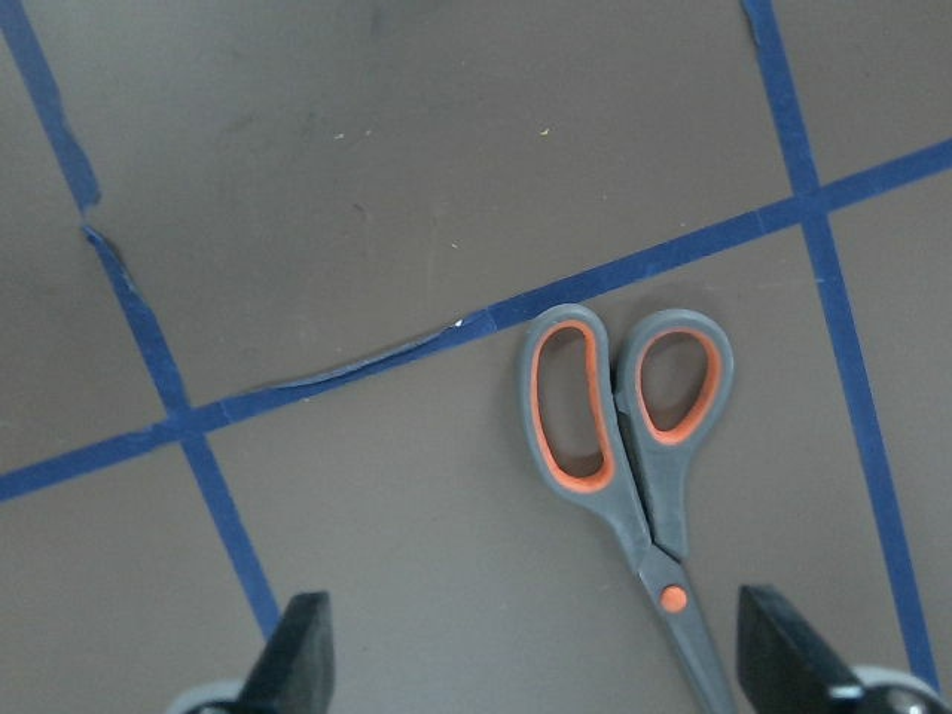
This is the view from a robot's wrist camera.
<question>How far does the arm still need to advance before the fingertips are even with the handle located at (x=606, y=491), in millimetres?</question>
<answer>Around 101 mm.</answer>
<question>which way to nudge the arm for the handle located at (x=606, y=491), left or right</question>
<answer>Right.</answer>
